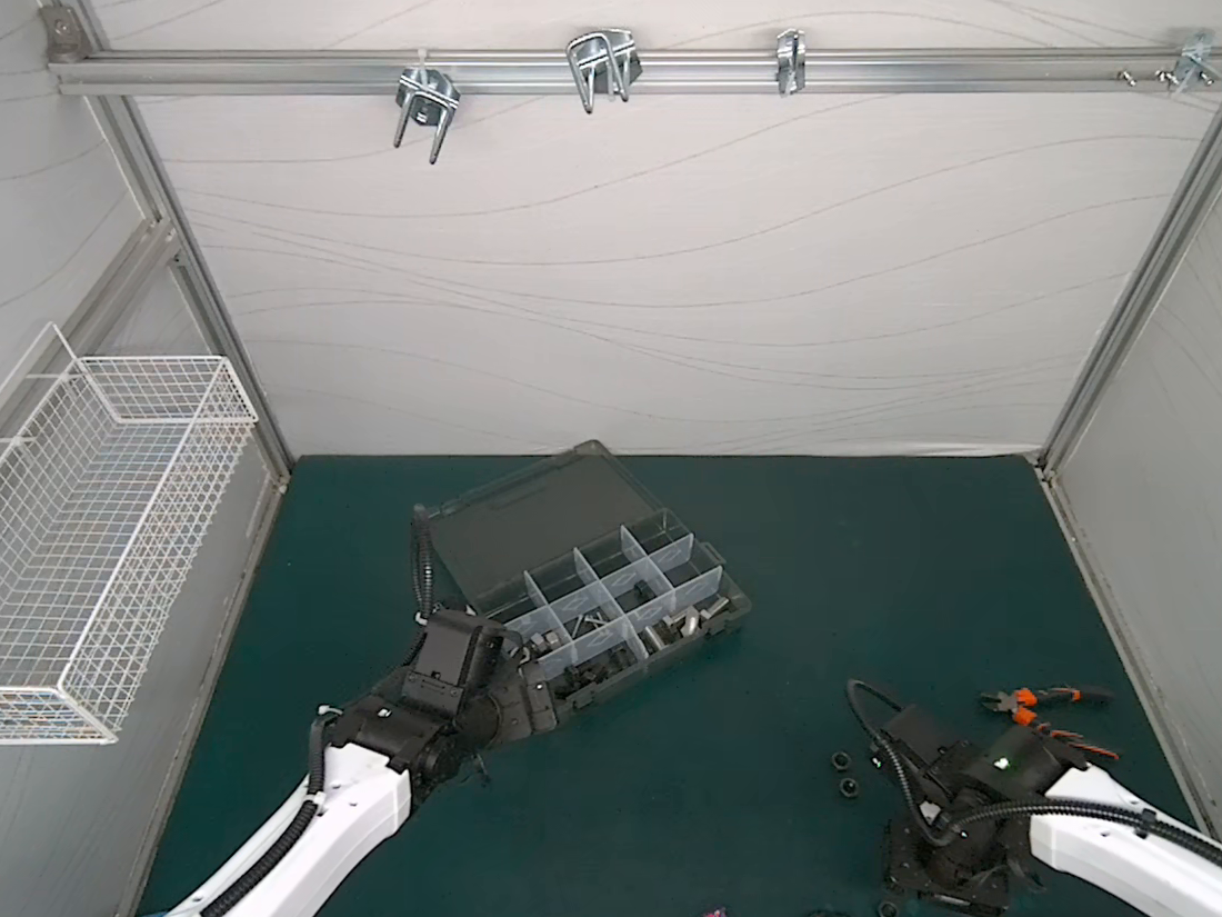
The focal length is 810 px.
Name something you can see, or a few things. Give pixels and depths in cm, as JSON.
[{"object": "clear plastic organizer box", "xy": [587, 571], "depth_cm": 105.5}, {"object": "orange black side cutters", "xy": [1020, 704], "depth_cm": 96.8}]
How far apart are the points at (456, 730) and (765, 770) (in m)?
0.430
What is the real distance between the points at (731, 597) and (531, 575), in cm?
26.1
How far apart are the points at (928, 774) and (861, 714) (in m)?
0.072
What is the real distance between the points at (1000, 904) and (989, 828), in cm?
16.9
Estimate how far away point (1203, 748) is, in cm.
97.1
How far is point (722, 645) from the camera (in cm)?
102.3
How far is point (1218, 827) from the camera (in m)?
0.942
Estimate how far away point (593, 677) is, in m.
0.979
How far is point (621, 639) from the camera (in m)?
1.028
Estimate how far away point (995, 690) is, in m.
0.983
